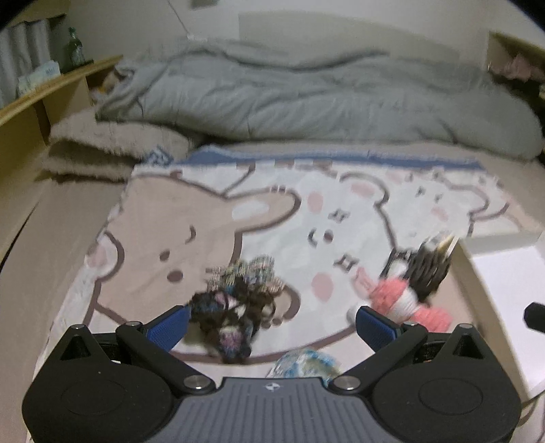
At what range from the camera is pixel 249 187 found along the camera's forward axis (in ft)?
1.555

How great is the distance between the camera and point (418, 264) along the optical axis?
29.2 cm

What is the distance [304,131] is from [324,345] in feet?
1.841

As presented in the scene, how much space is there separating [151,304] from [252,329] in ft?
0.508

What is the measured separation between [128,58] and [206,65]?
28.8 centimetres

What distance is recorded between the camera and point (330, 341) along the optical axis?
28.0cm

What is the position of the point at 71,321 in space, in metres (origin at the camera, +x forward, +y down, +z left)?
(0.272, 0.103, 0.291)

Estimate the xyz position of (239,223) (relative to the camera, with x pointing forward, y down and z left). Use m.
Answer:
(0.421, -0.044, 0.056)

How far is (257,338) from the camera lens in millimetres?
288

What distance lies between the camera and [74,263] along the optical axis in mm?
372

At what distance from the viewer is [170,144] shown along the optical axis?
57.6 cm

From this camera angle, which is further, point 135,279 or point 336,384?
point 135,279

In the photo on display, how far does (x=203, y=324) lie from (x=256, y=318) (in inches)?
2.26

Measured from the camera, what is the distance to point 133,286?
33.8 centimetres

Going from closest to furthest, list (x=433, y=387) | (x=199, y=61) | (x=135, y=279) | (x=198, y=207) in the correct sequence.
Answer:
1. (x=433, y=387)
2. (x=135, y=279)
3. (x=198, y=207)
4. (x=199, y=61)

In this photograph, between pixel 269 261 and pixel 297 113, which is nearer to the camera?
pixel 269 261

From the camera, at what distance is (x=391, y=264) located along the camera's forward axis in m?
0.309

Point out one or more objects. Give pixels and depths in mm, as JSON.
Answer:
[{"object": "pale blue scrunchie", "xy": [303, 363], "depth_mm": 239}, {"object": "bear-print blanket", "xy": [191, 218], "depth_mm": 433}]
